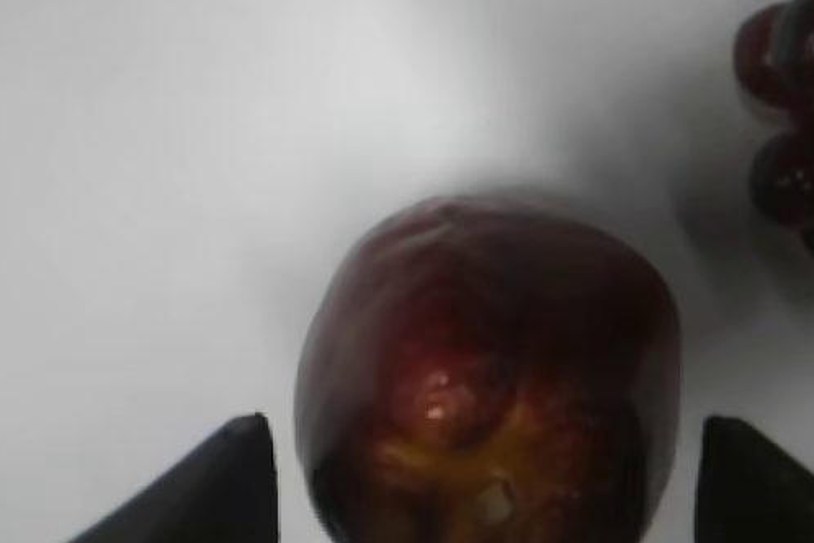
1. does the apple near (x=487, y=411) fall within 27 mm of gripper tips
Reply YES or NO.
YES
